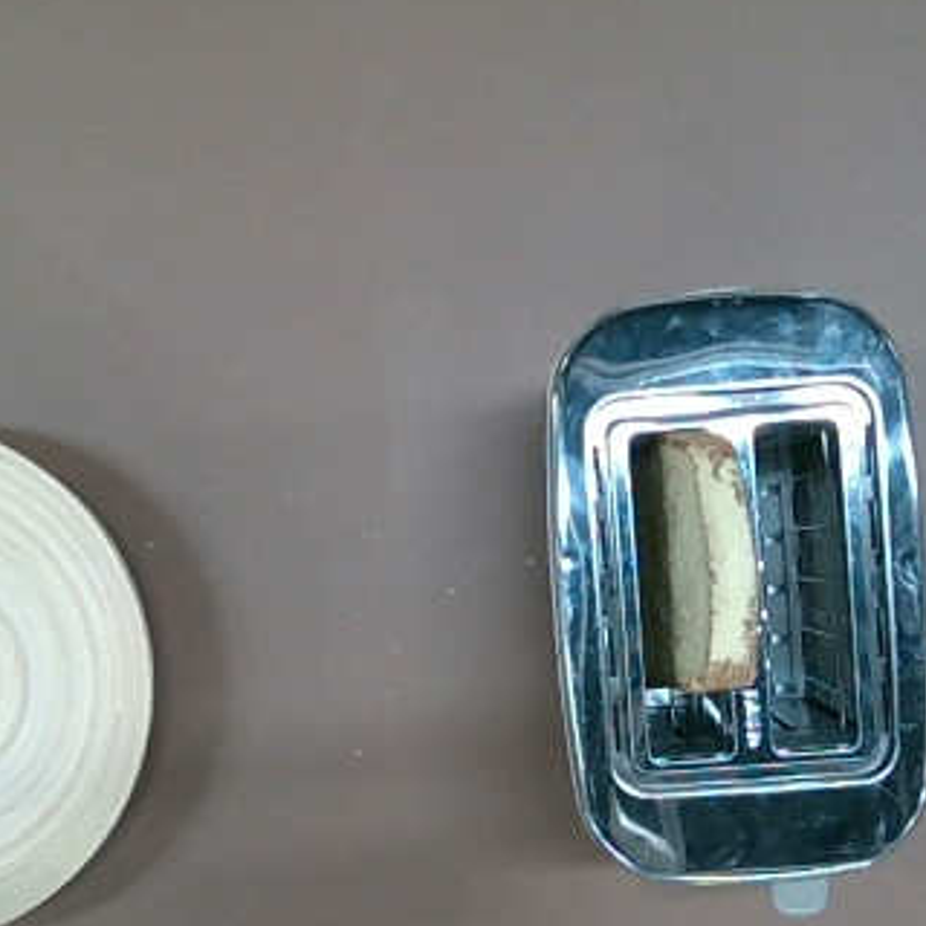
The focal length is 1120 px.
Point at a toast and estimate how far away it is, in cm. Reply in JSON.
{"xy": [701, 554], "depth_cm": 43.8}
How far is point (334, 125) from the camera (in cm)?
65.0
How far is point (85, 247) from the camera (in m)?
0.66
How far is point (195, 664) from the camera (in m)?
0.67
